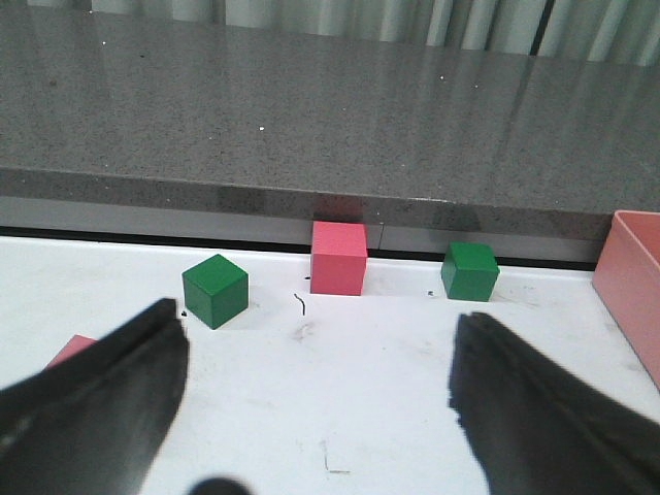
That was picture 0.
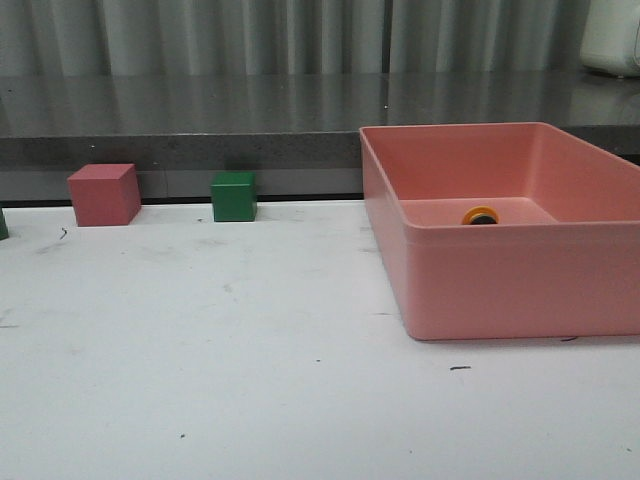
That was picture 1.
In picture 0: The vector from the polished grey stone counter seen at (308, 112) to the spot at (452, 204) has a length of 28 cm.
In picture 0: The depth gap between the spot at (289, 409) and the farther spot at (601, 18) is 63 cm.
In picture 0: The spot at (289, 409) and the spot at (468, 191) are 33 cm apart.
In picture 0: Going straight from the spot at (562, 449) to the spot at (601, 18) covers 124 cm.
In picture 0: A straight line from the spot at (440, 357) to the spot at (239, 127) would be 40 cm long.
